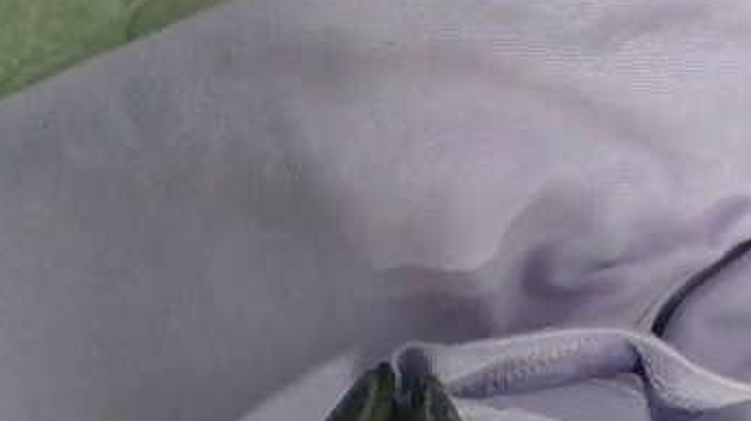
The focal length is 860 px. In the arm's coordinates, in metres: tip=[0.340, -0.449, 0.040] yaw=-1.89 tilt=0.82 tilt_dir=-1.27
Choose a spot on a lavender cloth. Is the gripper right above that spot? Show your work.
Lavender cloth: at (583, 121)
Going straight down, the gripper lands at: (329, 342)
Offset right in the image ≈ 0.055 m
Offset up in the image ≈ 0.037 m
Image right, in the arm's axes = (cos(yaw), sin(yaw)) = (cos(-1.89), sin(-1.89)) = (-0.314, -0.949)
Image up, in the arm's axes = (-sin(yaw), cos(yaw)) = (0.949, -0.314)
Move = offset right × image right + offset up × image up = 0.055 × (-0.314, -0.949) + 0.037 × (0.949, -0.314) = (0.018, -0.064) m
New position = tip + move = (0.340, -0.449) + (0.018, -0.064) = (0.358, -0.513) m
Distance to move = √(0.018² + (-0.064)²) = 0.066 m
Lined up (within 0.02 m)? 0.066 ≥ 0.02, so no
